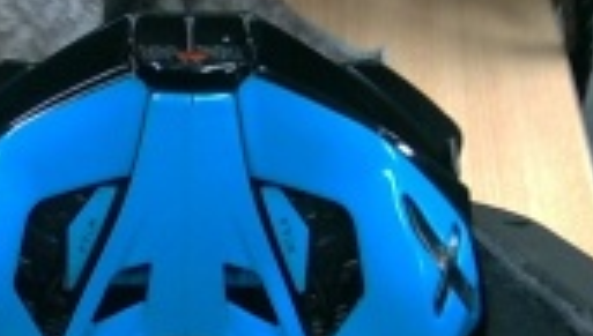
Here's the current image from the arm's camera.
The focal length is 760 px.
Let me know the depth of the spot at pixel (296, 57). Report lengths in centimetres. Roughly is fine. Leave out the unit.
9
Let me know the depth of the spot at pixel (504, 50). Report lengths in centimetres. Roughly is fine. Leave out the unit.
34
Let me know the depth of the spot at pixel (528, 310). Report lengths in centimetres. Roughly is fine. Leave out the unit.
8
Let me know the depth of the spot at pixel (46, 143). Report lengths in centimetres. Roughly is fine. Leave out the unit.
8
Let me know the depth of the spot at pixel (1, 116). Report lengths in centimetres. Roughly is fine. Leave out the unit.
8
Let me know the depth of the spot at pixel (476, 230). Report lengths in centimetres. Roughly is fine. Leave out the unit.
10
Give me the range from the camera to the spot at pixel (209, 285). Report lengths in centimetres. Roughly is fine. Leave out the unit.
8
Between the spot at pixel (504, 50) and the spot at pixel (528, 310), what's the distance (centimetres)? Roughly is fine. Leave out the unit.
27
